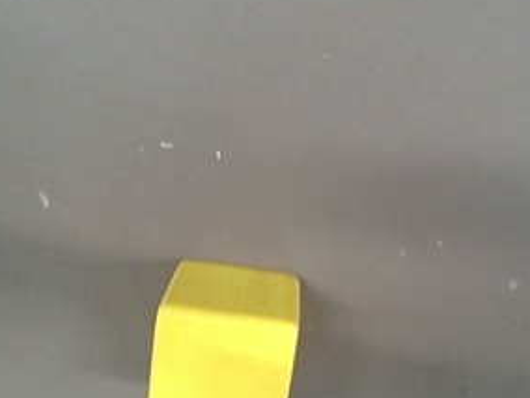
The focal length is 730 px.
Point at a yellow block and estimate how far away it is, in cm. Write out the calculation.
Position in the image: (226, 324)
Opposite edges: (153, 343), (294, 360)
Span in pixels = sqrt((294 - 153)^2 + (360 - 343)^2) = 142 px
True span ≈ 4.9 cm
Depth = focal length * true span / span in pixels = 730 * 4.9 / 142 = 25.2 cm
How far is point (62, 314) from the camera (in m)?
0.299
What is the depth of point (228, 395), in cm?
25.6
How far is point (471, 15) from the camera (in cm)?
26.6
